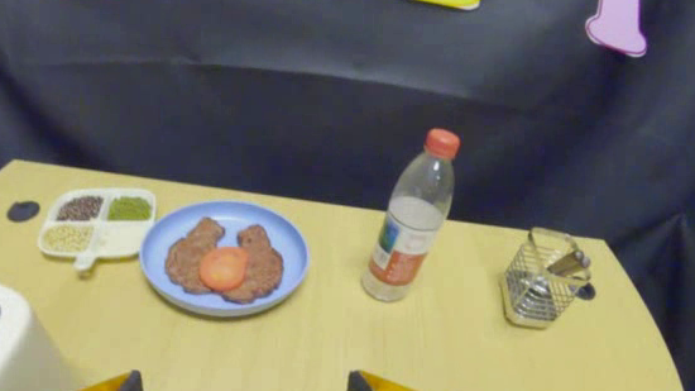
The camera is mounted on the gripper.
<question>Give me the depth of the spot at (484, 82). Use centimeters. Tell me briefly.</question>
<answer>Somewhere near 68.7 cm.</answer>
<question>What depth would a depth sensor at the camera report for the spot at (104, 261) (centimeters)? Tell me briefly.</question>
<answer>43.2 cm.</answer>
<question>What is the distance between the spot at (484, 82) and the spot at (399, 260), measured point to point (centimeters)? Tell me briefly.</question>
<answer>Around 43.7 cm, point to point.</answer>
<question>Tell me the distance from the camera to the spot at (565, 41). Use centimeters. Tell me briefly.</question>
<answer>I'd say 63.4 cm.</answer>
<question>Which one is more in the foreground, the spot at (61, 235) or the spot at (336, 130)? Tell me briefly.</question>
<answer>The spot at (61, 235), it seems.</answer>
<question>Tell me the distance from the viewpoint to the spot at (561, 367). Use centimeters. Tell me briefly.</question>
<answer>Somewhere near 41.3 cm.</answer>
